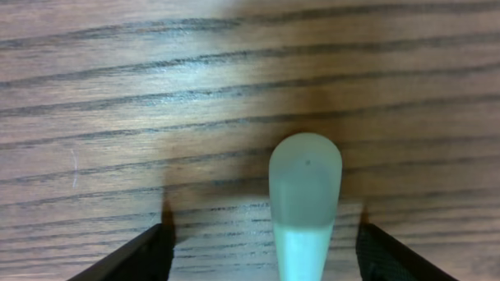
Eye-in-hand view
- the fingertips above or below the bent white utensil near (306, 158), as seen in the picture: below
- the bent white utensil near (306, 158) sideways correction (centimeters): right by 1.3
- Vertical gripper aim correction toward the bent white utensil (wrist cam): up
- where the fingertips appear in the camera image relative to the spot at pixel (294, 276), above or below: above
